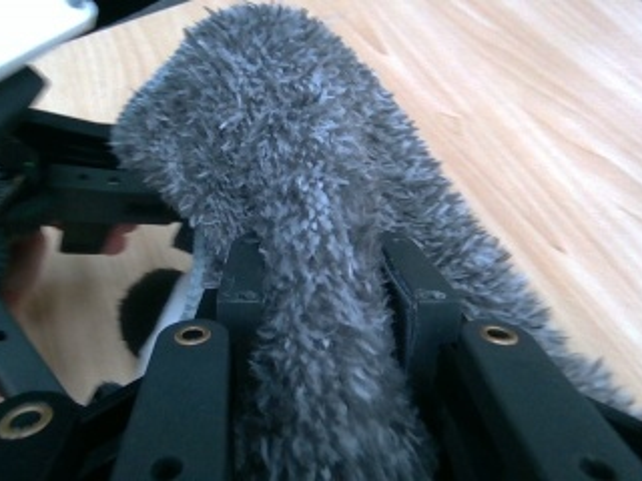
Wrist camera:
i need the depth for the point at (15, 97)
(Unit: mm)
About 112 mm from the camera.
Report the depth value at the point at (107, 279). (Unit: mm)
Maybe 234 mm.
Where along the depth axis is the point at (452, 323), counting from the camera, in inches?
I'd say 3.0 in.
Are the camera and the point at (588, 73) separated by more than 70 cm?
No.
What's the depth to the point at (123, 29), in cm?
The point at (123, 29) sits about 32.9 cm away.
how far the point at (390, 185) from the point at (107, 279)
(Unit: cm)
~17.9 cm
